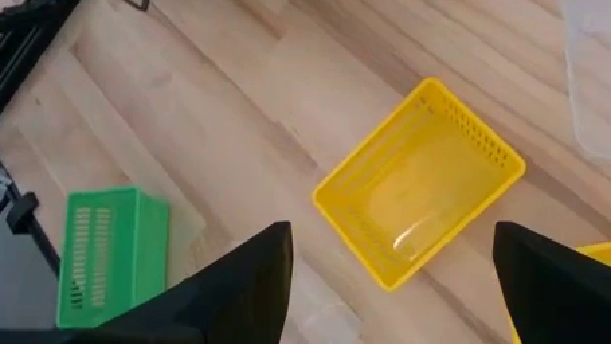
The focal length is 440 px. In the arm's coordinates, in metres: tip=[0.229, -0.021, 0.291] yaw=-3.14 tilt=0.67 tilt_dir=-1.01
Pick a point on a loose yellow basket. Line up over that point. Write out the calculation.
Loose yellow basket: pixel (418, 182)
Going straight down, the gripper lands at: (500, 245)
Gap right in the picture ~ -0.072 m
Gap up in the picture ~ 0.060 m
Picture right, in the arm's axes = (cos(yaw), sin(yaw)) = (cos(-3.14), sin(-3.14)) = (-1.000, -0.002)
Picture up, in the arm's axes = (-sin(yaw), cos(yaw)) = (0.002, -1.000)
Move = gap right * picture right + gap up * picture up = -0.072 * (-1.000, -0.002) + 0.060 * (0.002, -1.000) = (0.072, -0.060) m
Goal = tip + move = (0.229, -0.021) + (0.072, -0.060) = (0.301, -0.081) m
Distance to move = sqrt(0.072**2 + (-0.060)**2) = 0.094 m
Lined up to begin with (within 0.02 m)? 0.094 >= 0.02, so no
